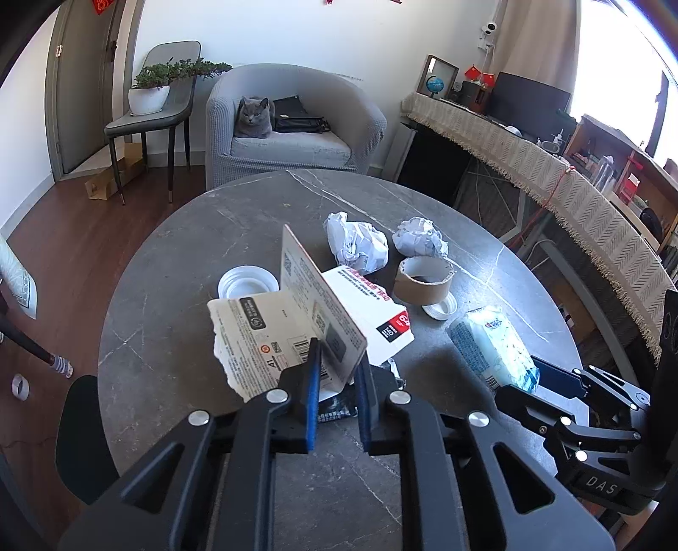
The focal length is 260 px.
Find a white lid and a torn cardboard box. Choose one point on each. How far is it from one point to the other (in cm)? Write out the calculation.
White lid: pixel (247, 284), depth ≈ 17.4 cm
Torn cardboard box: pixel (321, 314), depth ≈ 11.2 cm
Gap across the image ≈ 5.7 cm
Depth gap = 17.4 − 11.2 = 6.2 cm
Straight-line distance = √(gap across the image² + depth gap²) = √(5.7² + 6.2²) = 8.4 cm
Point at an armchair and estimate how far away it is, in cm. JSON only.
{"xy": [291, 149], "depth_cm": 89.3}
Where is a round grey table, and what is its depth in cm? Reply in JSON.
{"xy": [179, 254], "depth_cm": 18.0}
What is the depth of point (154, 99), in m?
0.76
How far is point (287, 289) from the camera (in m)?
0.14
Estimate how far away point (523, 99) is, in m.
0.90
